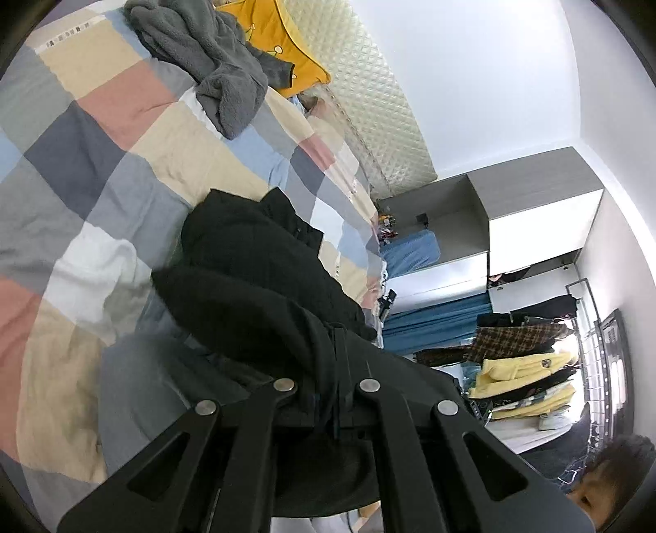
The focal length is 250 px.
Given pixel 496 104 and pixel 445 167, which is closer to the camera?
pixel 496 104

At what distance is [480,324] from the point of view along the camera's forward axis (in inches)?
63.50

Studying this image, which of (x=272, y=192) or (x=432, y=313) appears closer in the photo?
(x=272, y=192)

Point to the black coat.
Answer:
[263, 279]

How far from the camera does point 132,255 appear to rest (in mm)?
294

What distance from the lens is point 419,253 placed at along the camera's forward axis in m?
1.605

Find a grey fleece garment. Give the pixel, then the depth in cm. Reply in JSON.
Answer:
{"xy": [205, 70], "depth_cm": 45.9}

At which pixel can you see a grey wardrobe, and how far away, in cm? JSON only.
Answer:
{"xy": [533, 213], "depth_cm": 114.3}

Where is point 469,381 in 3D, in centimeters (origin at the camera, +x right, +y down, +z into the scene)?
(113.3, 87.2, 160.5)

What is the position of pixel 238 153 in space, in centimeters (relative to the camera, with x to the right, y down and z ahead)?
(-23.1, -31.3, 60.1)

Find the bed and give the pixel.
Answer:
[103,172]

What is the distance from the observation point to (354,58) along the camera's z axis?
0.935 metres

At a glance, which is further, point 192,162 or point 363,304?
point 363,304

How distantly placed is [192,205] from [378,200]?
5.068 ft

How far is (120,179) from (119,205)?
47 mm

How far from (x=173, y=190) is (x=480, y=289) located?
7.875 feet

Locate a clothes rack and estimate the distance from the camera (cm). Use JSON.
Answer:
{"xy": [529, 365], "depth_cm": 94.1}

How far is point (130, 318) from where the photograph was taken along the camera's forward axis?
0.927 ft

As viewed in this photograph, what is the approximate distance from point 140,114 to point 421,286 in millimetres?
2080

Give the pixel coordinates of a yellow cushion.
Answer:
(283, 45)

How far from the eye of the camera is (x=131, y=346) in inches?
10.13

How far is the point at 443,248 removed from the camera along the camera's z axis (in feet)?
5.740

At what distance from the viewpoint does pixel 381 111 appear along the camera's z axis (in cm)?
119.6
